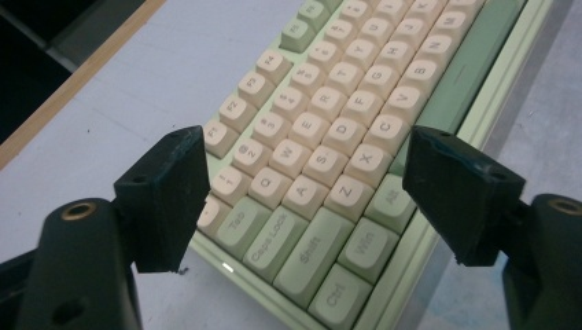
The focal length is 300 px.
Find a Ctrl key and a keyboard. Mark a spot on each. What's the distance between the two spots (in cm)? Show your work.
Ctrl key: pixel (341, 299), depth ≈ 11.5 cm
Keyboard: pixel (375, 66), depth ≈ 16.3 cm
Gap in the image plane ≈ 10.9 cm
Depth gap = 16.3 − 11.5 = 4.8 cm
Distance = √(gap in the image plane² + depth gap²) = √(10.9² + 4.8²) = 11.9 cm
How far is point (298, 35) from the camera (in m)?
0.187
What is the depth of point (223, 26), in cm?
29.5
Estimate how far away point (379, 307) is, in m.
0.115
